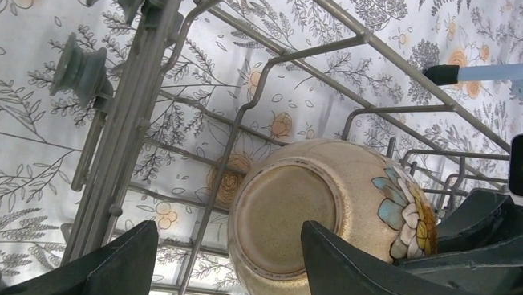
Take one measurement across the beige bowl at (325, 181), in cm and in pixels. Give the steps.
Actual size ≈ 9.8 cm
Opposite edges: (241, 282), (401, 169)
Size in the image = sqrt((401 - 241)^2 + (282 - 169)^2) = 196 px
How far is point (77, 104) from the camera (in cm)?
18.2
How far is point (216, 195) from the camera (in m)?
0.232
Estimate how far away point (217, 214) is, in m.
0.237
